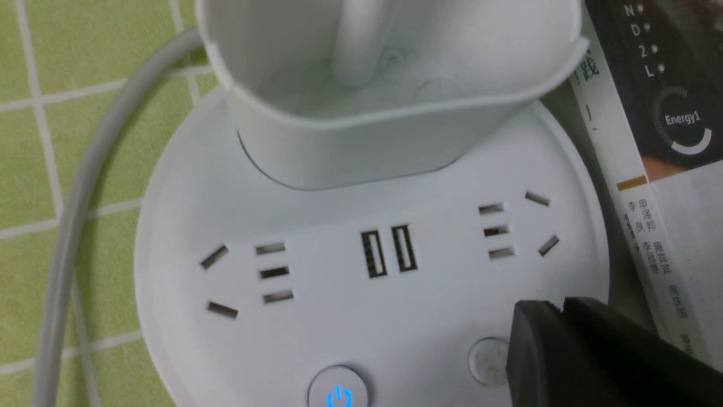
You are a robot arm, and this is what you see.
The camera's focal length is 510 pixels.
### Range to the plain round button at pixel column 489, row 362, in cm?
13.6 centimeters

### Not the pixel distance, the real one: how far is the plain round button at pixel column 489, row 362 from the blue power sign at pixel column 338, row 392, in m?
0.041 meters

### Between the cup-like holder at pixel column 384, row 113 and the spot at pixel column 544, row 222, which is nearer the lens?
the cup-like holder at pixel column 384, row 113

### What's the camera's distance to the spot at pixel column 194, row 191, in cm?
13.3 centimeters

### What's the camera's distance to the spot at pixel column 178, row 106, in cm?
16.4 centimeters

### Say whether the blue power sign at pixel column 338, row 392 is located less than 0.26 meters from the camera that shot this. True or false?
true

